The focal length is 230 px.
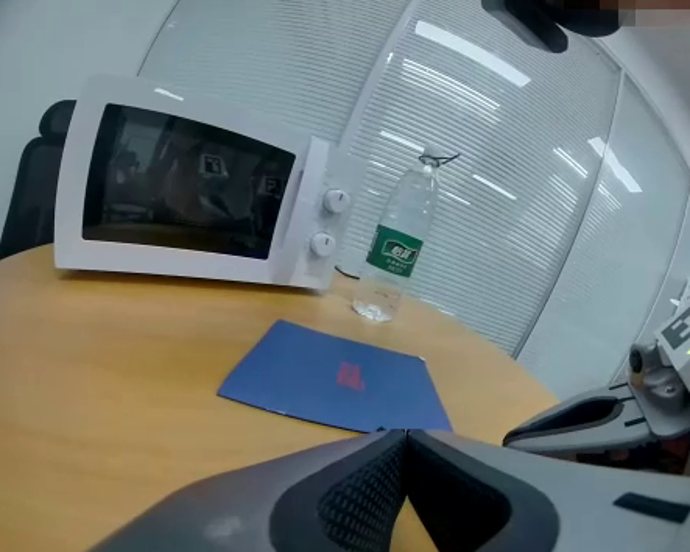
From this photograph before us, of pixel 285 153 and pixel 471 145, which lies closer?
pixel 285 153

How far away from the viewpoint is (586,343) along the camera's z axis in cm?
86.8

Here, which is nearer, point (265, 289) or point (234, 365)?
point (234, 365)

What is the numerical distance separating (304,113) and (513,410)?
40.67 inches

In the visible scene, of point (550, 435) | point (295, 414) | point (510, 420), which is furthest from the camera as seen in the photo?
point (510, 420)

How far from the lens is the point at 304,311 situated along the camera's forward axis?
37.1cm

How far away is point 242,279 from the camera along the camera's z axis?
36.6 centimetres

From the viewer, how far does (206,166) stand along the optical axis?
293 mm

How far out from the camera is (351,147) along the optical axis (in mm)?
824

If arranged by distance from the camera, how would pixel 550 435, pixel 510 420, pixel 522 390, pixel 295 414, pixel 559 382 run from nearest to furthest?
pixel 550 435 → pixel 295 414 → pixel 510 420 → pixel 522 390 → pixel 559 382

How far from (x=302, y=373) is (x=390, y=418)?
9.4 centimetres

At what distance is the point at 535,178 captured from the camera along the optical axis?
0.778 m

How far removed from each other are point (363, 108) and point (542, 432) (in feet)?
3.242

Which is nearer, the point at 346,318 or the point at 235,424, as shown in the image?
the point at 235,424

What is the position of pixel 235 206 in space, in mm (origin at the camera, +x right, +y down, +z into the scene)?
(-154, -98, 331)

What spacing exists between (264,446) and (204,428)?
43mm

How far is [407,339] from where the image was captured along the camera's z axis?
1.222 ft

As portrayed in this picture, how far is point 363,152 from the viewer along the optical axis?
0.825m

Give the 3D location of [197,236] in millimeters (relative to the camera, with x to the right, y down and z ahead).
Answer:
(-204, -58, 316)

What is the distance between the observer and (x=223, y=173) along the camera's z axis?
0.307 m

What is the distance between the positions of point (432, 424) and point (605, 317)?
1.536 meters

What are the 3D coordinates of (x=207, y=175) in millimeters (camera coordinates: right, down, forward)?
(-182, -134, 298)

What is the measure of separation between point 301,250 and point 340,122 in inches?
25.58
